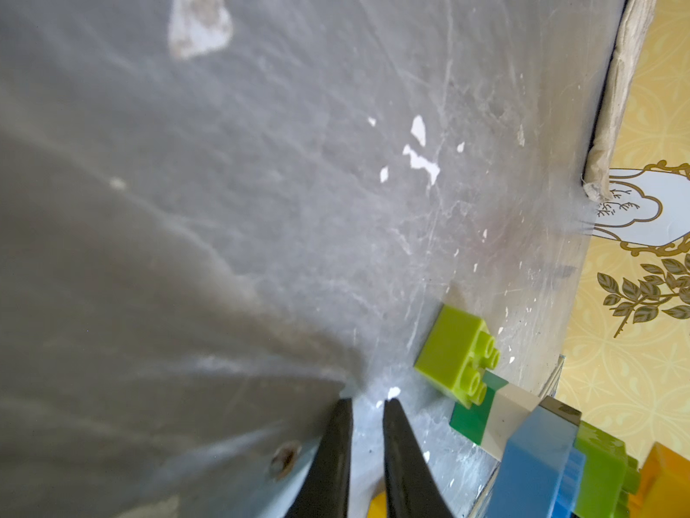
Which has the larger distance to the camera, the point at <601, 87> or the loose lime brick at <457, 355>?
The point at <601, 87>.
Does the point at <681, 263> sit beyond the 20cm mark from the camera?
Yes.
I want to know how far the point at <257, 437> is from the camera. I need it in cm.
7.5cm.
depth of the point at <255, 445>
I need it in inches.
3.0in.
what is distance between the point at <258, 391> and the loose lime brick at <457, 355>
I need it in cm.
8.2cm.
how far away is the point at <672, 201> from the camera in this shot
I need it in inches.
18.7in.
